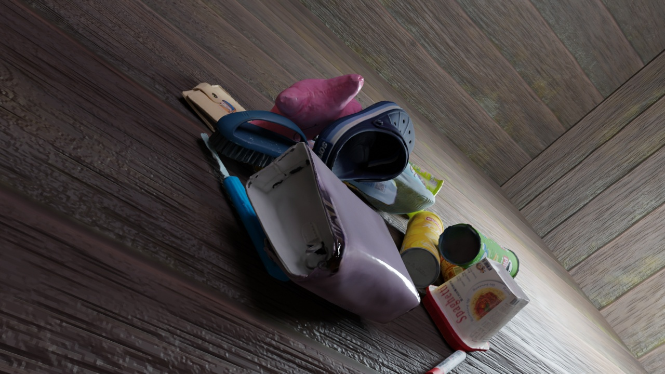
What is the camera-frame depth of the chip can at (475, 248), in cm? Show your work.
Opposite edges: (440, 234), (517, 273)
Physical size parallel to the image plane ≈ 15.3 cm
Apparent size = √((517 - 440)² + (273 - 234)²) = 86 px
Focal length ≈ 480 px
Distance from the camera = focal length · physical size / apparent size = 480 · 15.3 / 86 = 85.4 cm
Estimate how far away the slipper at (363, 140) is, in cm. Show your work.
Opposite edges: (315, 140), (414, 140)
Physical size parallel to the image plane ≈ 14.7 cm
Apparent size = 414 - 315 = 99 px
Distance from the camera = focal length · physical size / apparent size = 480 · 14.7 / 99 = 71.3 cm
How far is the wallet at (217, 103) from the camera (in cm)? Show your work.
Opposite edges: (182, 92), (214, 130)
Physical size parallel to the image plane ≈ 7.3 cm
Apparent size = √((214 - 182)² + (130 - 92)²) = 50 px
Distance from the camera = focal length · physical size / apparent size = 480 · 7.3 / 50 = 70.1 cm
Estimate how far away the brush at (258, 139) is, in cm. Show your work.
Opposite edges: (223, 116), (305, 142)
Physical size parallel to the image plane ≈ 11.3 cm
Apparent size = √((305 - 223)² + (142 - 116)²) = 86 px
Distance from the camera = focal length · physical size / apparent size = 480 · 11.3 / 86 = 63.1 cm
